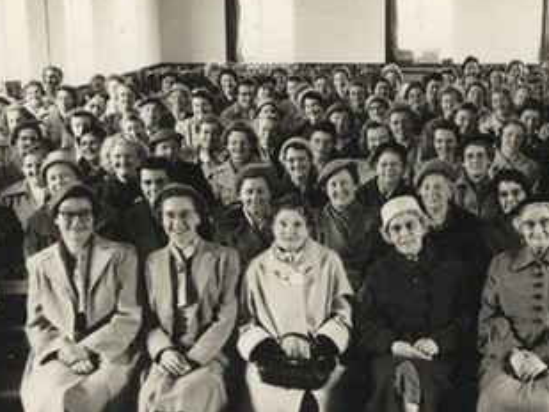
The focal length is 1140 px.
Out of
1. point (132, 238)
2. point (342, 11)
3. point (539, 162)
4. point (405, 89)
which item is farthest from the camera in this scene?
point (342, 11)

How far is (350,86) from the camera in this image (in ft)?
38.5

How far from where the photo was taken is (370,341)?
186 inches

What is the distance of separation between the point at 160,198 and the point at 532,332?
1657 mm

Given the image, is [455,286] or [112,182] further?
[112,182]

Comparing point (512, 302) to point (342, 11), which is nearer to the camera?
point (512, 302)

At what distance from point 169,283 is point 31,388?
2.24 ft

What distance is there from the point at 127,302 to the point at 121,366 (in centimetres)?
27

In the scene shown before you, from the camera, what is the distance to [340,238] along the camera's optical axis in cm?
564

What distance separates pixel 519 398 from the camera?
4.23 m

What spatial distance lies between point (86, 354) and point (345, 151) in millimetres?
3632

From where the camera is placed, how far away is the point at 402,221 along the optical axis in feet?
15.8

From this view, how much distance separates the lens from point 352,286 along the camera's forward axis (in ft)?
17.3

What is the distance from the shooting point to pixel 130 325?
15.6 ft

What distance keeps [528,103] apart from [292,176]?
134 inches

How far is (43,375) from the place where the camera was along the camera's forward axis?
15.0 feet

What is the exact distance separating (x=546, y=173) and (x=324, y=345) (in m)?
2.98

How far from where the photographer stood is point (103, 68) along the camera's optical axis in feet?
50.4

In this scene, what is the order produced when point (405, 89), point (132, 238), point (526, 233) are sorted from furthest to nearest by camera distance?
point (405, 89)
point (132, 238)
point (526, 233)

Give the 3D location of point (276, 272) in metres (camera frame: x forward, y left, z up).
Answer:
(4.80, -0.01, -0.28)

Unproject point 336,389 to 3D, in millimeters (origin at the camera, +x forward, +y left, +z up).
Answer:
(4593, -250, -747)

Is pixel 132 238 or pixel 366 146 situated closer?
pixel 132 238

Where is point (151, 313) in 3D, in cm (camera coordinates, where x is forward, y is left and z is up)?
(483, 50, -45)
